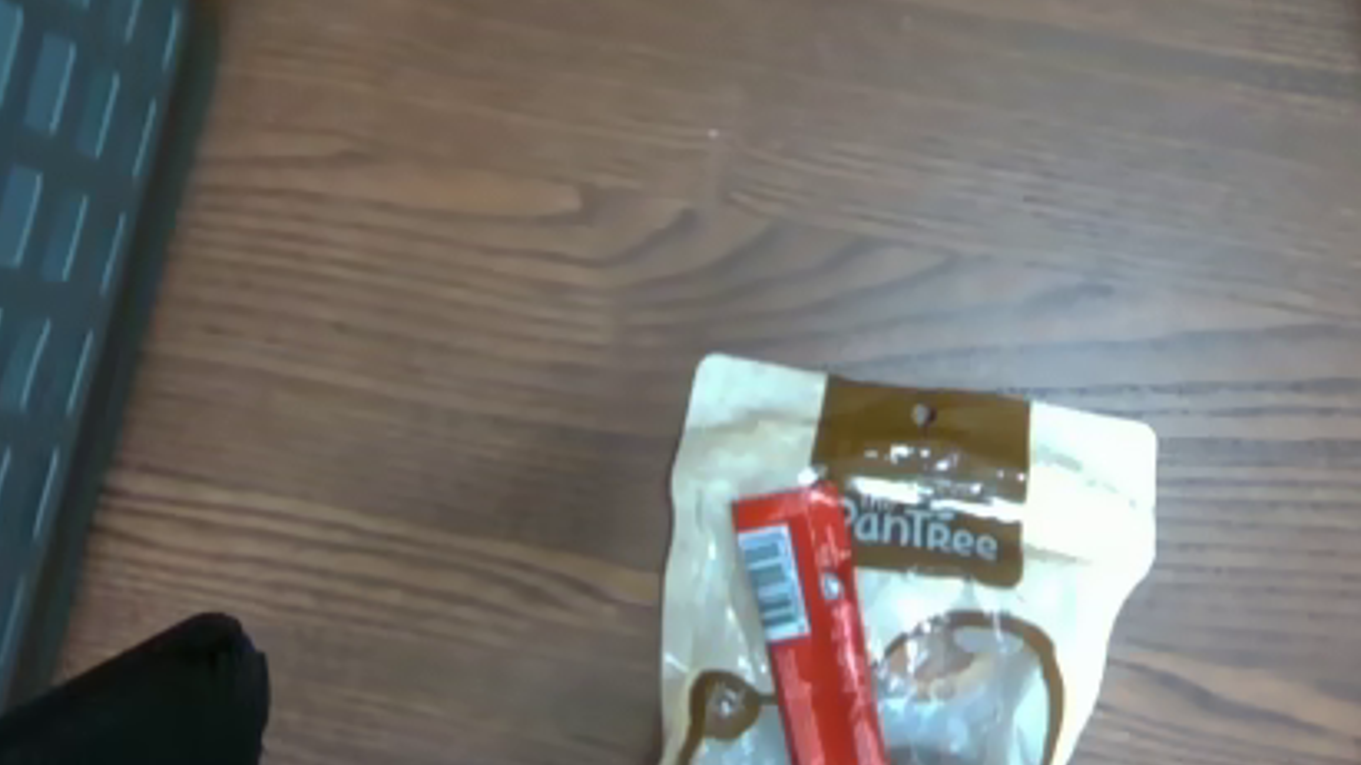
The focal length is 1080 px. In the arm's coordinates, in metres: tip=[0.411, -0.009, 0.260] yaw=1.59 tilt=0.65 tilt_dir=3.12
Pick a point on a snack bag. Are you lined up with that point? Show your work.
Snack bag: pixel (991, 488)
Where the gripper would land if lowered vertically: (788, 562)
Offset right in the image ≈ 0.064 m
Offset up in the image ≈ 0.023 m
Image right, in the arm's axes = (cos(yaw), sin(yaw)) = (cos(1.59), sin(1.59)) = (-0.019, 1.000)
Image up, in the arm's axes = (-sin(yaw), cos(yaw)) = (-1.000, -0.019)
Move = offset right × image right + offset up × image up = 0.064 × (-0.019, 1.000) + 0.023 × (-1.000, -0.019) = (-0.024, 0.064) m
New position = tip + move = (0.411, -0.009) + (-0.024, 0.064) = (0.387, 0.055) m
Length of the move = √((-0.024)² + 0.064²) = 0.068 m
Lined up (within 0.02 m)? 0.068 ≥ 0.02, so no
